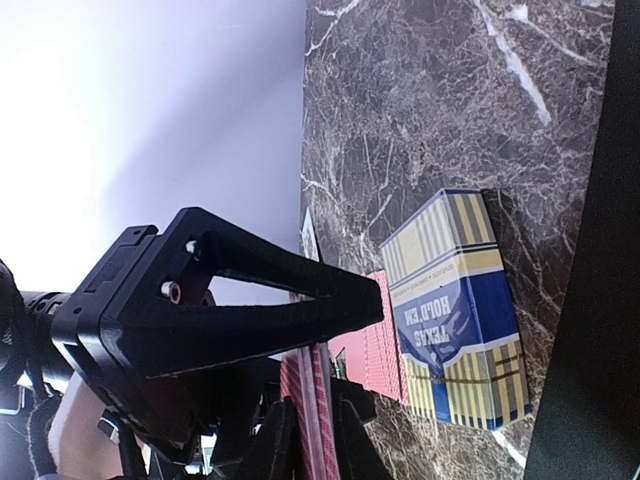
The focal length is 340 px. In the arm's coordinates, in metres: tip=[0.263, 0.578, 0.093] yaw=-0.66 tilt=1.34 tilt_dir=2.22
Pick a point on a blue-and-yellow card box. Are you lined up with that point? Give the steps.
Blue-and-yellow card box: pixel (454, 315)
Spot straight below the gripper: (470, 378)
Offset right in the image ≈ -0.015 m
Offset up in the image ≈ 0.019 m
Image right, in the arm's axes = (cos(yaw), sin(yaw)) = (cos(-0.66), sin(-0.66)) = (0.790, -0.613)
Image up, in the arm's axes = (-sin(yaw), cos(yaw)) = (0.613, 0.790)
Move = offset right × image right + offset up × image up = -0.015 × (0.790, -0.613) + 0.019 × (0.613, 0.790) = (0.000, 0.024) m
New position = tip + move = (0.263, 0.578) + (0.000, 0.024) = (0.263, 0.602) m
Length of the move = √(0.000² + 0.024²) = 0.024 m
Lined up (within 0.02 m)? 0.024 ≥ 0.02, so no
